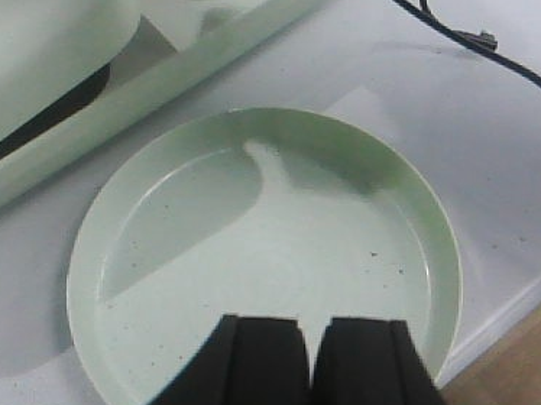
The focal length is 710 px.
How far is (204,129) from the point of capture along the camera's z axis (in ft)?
1.222

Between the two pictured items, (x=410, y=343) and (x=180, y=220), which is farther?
(x=180, y=220)

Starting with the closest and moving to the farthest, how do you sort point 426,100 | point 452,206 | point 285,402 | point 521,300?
point 285,402 < point 521,300 < point 452,206 < point 426,100

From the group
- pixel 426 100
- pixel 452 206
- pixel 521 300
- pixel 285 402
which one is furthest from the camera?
pixel 426 100

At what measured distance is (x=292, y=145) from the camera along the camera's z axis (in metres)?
0.381

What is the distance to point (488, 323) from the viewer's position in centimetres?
34.3

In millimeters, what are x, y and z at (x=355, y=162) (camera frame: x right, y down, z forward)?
(45, -21, 375)

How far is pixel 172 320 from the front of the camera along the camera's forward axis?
339 millimetres

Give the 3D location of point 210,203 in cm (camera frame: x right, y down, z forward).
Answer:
(-3.1, 0.0, 36.7)

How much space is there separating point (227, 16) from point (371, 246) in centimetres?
13.5

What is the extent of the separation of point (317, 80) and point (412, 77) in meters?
0.057

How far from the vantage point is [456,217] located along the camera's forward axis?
1.212ft

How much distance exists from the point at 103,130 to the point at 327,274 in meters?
0.129

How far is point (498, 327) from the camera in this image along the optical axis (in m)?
0.344

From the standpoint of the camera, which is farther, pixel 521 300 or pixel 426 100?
pixel 426 100

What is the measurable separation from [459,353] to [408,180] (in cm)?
9.0

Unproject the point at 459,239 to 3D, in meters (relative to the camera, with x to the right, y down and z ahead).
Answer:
(0.098, 0.019, 0.363)

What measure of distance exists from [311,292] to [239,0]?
151 mm

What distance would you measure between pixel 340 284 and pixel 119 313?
10.7 cm

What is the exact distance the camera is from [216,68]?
380 millimetres

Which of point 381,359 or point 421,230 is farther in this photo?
point 421,230

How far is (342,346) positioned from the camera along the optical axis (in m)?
0.102

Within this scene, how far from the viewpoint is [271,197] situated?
1.211 feet
